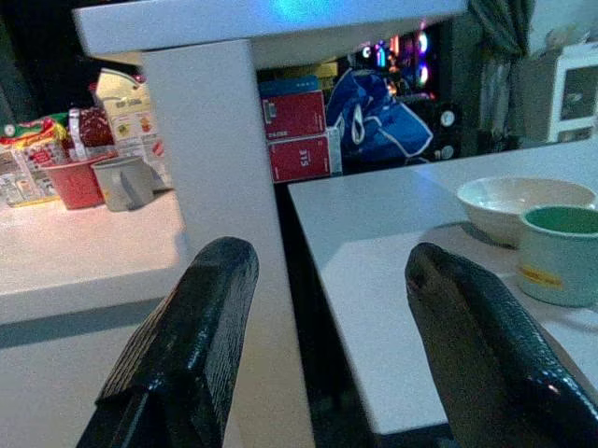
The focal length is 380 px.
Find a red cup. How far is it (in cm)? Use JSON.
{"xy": [73, 179], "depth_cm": 67.4}
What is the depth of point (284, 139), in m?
0.889
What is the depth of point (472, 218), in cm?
50.9
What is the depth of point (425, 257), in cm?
9.3
